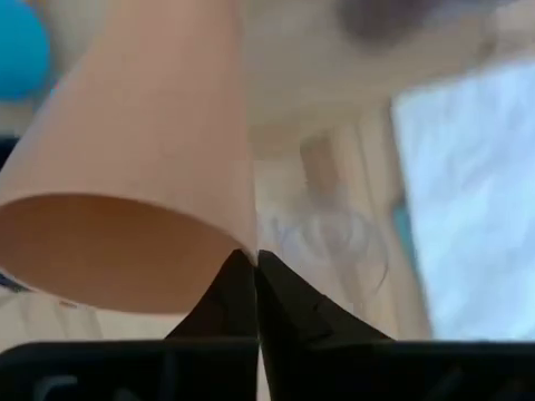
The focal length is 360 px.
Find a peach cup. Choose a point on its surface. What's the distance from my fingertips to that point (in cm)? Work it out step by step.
Where the fingertips would meet: at (260, 264), depth ~ 10.9 cm
Peach cup: at (134, 167), depth ~ 8.7 cm
Ahead = object depth - fingertip depth = 8.7 - 10.9 = -2.2 cm
Right of the fingertips ~ -3.2 cm
Down from the fingertips ~ -2.7 cm
Total distance = sqrt(ahead**2 + right**2 + down**2) = sqrt((-2.2)**2 + (-3.2)**2 + (-2.7)**2) = 4.7 cm
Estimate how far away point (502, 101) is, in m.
0.275
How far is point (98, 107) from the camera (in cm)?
9.9
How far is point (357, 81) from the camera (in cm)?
25.6
